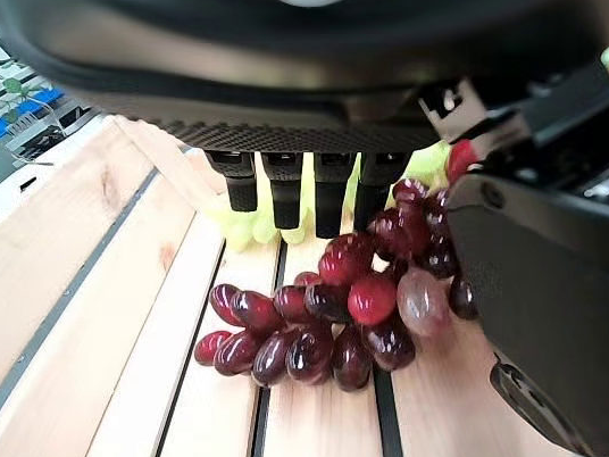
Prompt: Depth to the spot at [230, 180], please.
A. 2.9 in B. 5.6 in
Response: B.

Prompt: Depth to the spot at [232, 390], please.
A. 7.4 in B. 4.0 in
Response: A.

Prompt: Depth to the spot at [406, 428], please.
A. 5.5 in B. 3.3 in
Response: A.

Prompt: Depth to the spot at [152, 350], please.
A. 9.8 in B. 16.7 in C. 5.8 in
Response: A.

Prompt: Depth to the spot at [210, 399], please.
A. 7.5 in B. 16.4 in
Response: A.

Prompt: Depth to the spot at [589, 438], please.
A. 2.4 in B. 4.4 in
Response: A.

